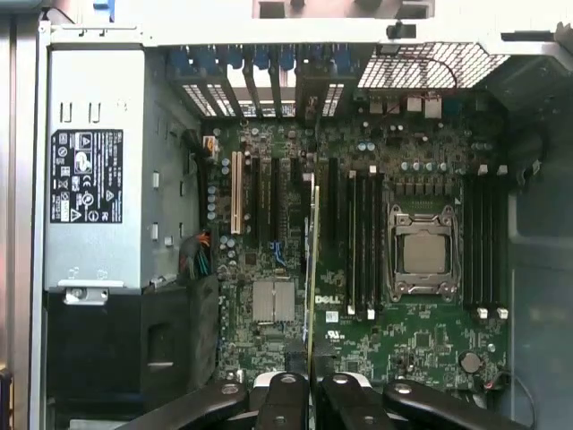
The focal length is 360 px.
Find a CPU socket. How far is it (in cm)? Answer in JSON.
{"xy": [423, 266], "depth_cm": 37.1}
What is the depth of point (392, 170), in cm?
38.0
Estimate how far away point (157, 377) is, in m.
0.246
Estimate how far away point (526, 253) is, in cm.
34.6
